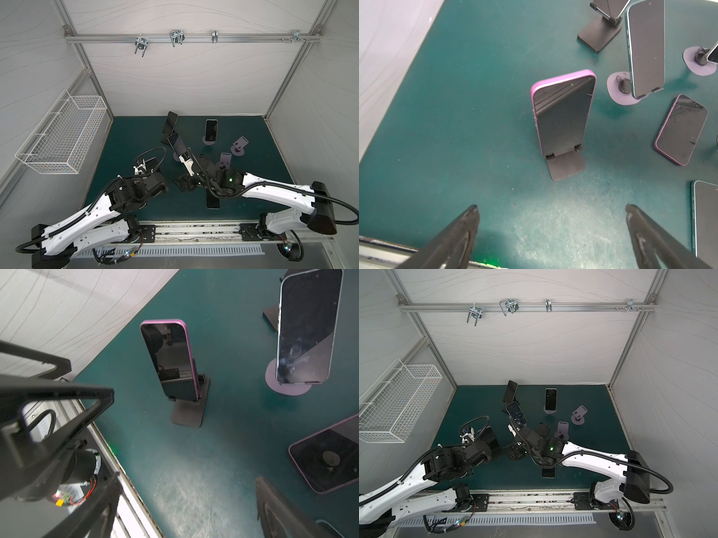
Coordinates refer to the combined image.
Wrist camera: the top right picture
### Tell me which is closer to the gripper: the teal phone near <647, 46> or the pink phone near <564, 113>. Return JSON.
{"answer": "pink phone"}

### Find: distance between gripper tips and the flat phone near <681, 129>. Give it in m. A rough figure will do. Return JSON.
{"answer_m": 0.37}

